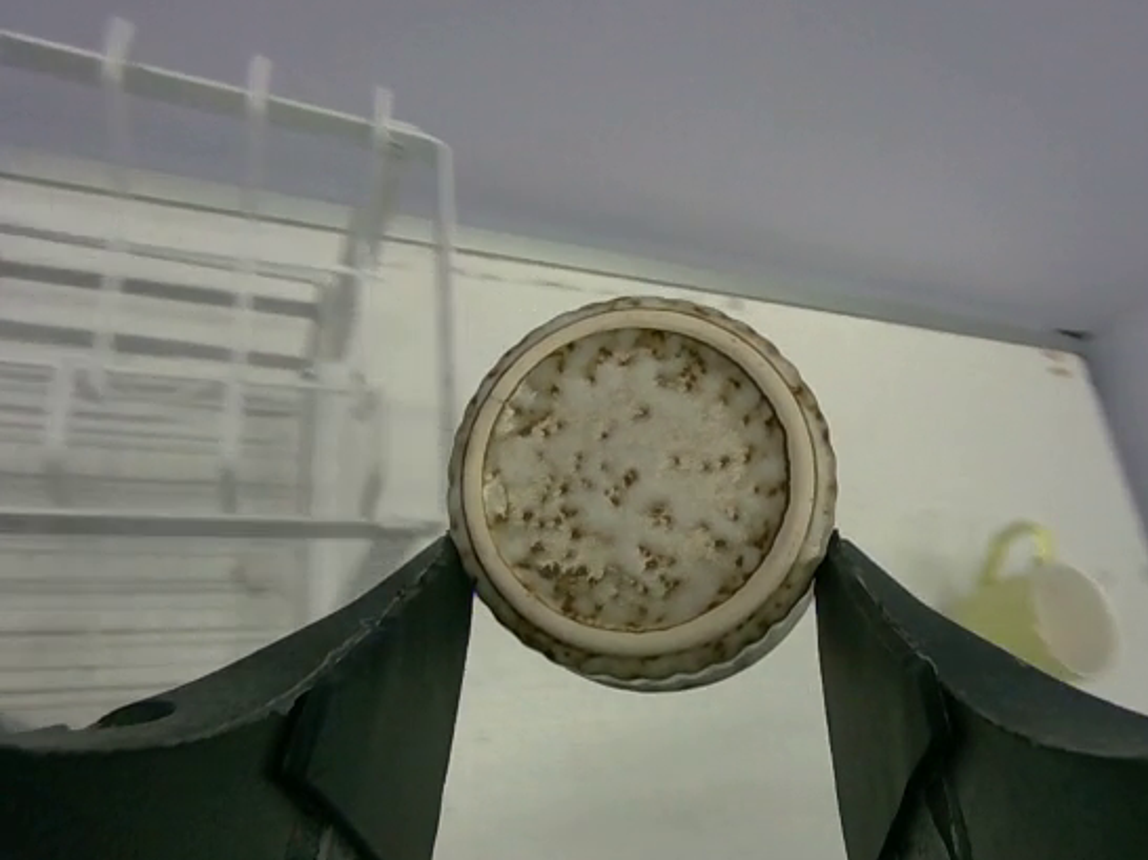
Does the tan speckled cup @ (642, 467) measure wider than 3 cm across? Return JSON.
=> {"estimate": true}
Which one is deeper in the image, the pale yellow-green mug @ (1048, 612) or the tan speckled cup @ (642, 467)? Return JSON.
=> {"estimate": "pale yellow-green mug"}
